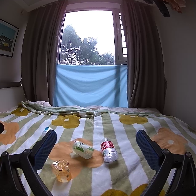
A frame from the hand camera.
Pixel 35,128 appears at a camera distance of 0.556 m.
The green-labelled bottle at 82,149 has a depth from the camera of 0.358 m.
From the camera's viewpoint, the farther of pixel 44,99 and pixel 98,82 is pixel 98,82.
